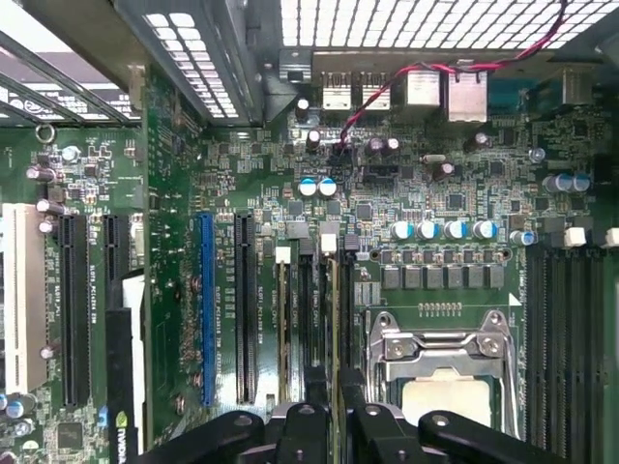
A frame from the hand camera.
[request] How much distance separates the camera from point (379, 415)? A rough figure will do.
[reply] about 10 cm
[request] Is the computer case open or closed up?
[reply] Open
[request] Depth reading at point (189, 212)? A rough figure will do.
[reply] about 16 cm
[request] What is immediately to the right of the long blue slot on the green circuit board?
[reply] A long black slot is immediately to the right of the blue one.
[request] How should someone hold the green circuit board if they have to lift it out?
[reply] By its edges, while grounded against static
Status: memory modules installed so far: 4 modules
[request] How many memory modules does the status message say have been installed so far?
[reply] The status message says 4 modules have been installed so far.
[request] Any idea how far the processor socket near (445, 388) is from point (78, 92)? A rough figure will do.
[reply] about 20 cm
